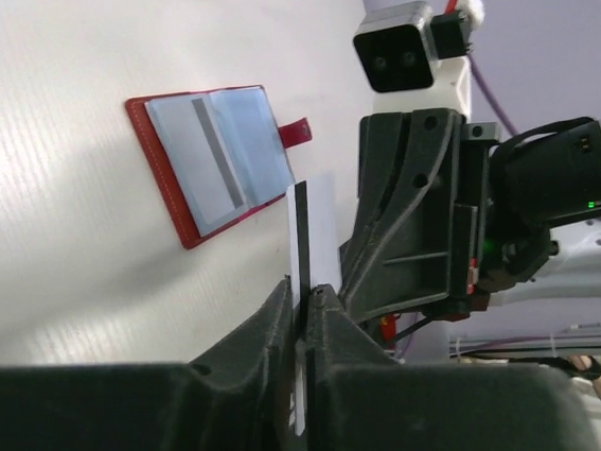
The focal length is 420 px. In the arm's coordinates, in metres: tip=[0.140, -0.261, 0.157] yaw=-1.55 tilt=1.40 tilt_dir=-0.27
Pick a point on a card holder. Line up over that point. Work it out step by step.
Card holder: at (214, 145)
Going straight down, the gripper lands at: (83, 326)
Gap right in the picture ≈ 0.064 m
Gap up in the picture ≈ 0.143 m
Picture right, in the arm's axes = (cos(yaw), sin(yaw)) = (cos(-1.55), sin(-1.55)) = (0.021, -1.000)
Picture up, in the arm's axes = (-sin(yaw), cos(yaw)) = (1.000, 0.021)
Move = gap right × picture right + gap up × picture up = 0.064 × (0.021, -1.000) + 0.143 × (1.000, 0.021) = (0.144, -0.061) m
New position = tip + move = (0.140, -0.261) + (0.144, -0.061) = (0.284, -0.322) m
Distance to move = √(0.144² + (-0.061)²) = 0.156 m
Lined up before the move (within 0.02 m)? 0.156 ≥ 0.02, so no
